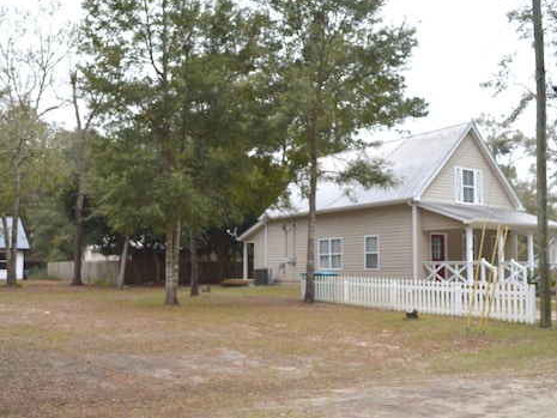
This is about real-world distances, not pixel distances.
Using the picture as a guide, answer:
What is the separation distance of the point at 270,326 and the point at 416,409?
7.42m

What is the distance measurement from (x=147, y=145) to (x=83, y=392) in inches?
457

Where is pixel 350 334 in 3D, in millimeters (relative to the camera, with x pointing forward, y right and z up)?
(12556, 1499, -2625)

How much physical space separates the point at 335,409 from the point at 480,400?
174 centimetres

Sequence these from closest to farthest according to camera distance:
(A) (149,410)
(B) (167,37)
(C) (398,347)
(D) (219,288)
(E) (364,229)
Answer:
(A) (149,410)
(C) (398,347)
(B) (167,37)
(E) (364,229)
(D) (219,288)

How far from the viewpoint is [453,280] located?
2369 centimetres

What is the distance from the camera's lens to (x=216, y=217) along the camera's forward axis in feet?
81.6

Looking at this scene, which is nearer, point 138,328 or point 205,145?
point 138,328

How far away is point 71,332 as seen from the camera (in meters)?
11.9

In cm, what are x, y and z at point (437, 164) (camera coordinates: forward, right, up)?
(2384, 629, 175)

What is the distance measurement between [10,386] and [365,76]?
564 inches

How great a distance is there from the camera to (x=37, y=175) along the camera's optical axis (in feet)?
101

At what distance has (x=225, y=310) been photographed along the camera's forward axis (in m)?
17.1

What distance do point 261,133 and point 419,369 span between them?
10775mm

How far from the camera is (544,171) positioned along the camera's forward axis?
13363mm

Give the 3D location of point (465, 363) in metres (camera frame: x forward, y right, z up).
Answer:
(9.59, 2.97, -2.46)

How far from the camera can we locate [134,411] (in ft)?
20.9

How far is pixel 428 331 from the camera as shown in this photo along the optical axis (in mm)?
12835

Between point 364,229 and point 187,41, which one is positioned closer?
point 187,41

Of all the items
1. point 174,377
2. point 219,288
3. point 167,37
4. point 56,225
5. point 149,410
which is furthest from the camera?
point 56,225

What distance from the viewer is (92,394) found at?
7084 millimetres

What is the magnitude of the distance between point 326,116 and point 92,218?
64.3 ft
